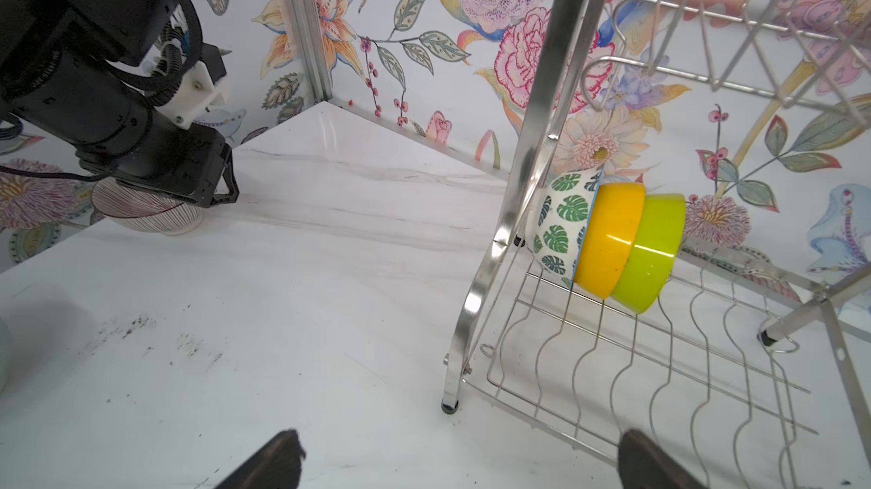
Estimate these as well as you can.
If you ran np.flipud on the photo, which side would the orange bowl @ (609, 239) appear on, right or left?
Right.

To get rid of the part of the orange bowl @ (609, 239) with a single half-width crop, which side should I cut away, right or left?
Right.

